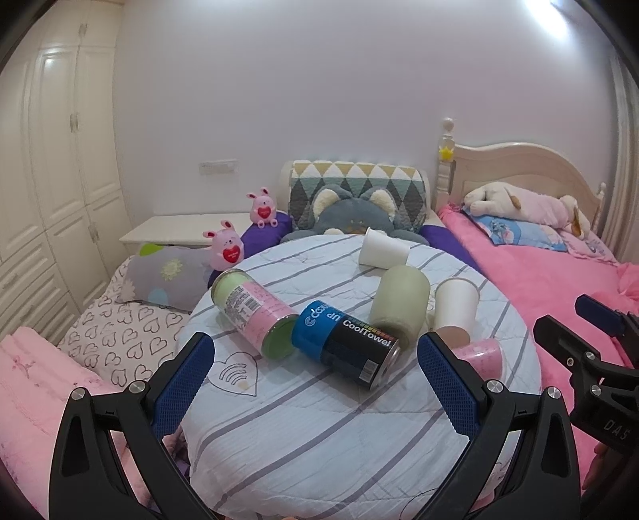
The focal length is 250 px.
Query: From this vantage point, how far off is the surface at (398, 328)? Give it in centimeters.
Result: Roughly 26.1 cm.
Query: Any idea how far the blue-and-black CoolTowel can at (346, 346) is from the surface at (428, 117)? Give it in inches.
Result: Roughly 50.1 in.
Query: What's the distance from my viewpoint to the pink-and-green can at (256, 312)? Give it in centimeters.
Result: Roughly 26.9 cm.
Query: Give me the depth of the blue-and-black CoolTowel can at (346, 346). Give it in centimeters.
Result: Roughly 23.9 cm.
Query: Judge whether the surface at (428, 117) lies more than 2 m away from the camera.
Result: No.
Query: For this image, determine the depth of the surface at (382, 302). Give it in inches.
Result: Roughly 11.6 in.
